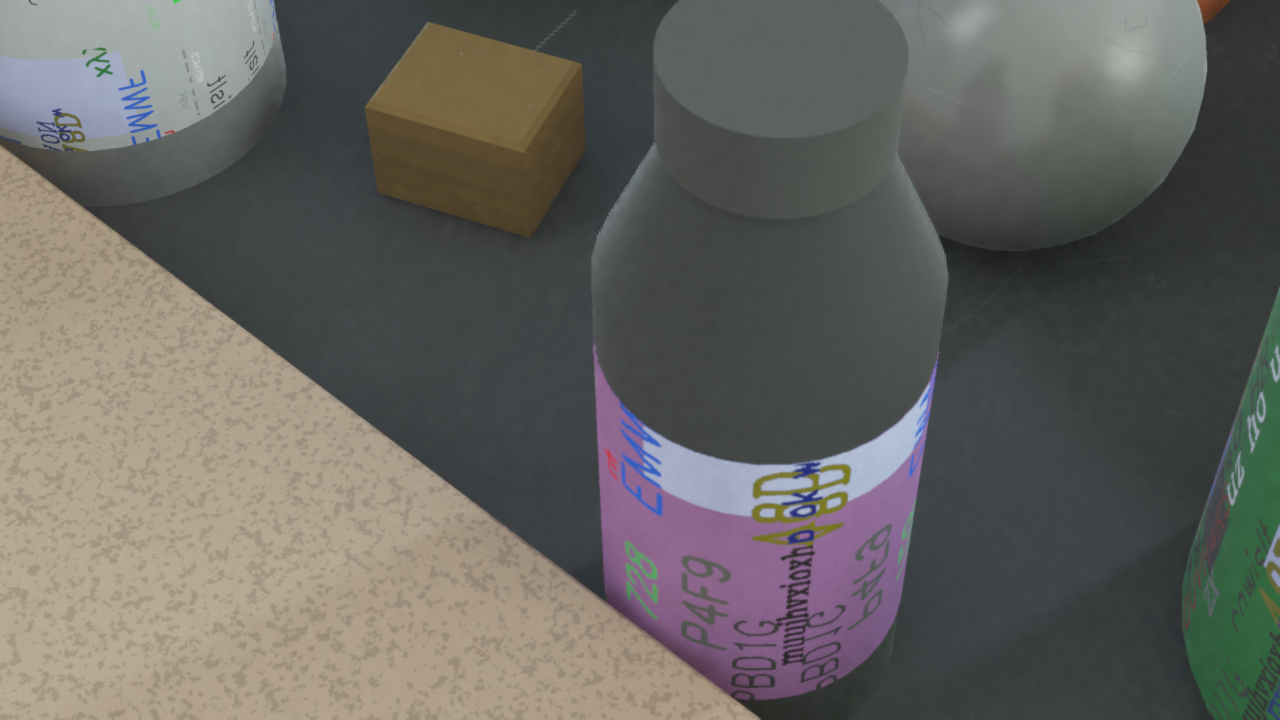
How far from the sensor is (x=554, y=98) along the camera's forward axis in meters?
0.38

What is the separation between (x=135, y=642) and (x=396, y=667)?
3.9cm

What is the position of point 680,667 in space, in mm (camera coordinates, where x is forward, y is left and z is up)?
(293, -6, -45)

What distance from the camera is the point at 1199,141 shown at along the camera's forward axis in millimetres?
402

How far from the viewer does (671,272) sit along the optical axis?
24.8 cm

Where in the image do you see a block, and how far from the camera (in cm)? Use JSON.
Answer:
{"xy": [477, 128], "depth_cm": 37.1}

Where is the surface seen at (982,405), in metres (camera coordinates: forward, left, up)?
(0.359, -0.061, -0.008)

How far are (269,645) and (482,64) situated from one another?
0.436 ft

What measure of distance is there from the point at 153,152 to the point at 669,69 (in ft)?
0.59

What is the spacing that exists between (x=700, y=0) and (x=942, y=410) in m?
0.14

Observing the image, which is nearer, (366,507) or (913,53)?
(366,507)

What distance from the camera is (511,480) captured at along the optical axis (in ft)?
1.15

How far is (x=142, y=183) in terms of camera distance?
39.1 cm

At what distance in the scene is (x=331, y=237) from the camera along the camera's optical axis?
1.273 feet

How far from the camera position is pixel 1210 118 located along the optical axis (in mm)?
407

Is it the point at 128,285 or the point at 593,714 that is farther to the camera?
the point at 128,285

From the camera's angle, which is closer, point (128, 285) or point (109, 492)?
point (109, 492)

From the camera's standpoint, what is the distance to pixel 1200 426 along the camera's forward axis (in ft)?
1.17
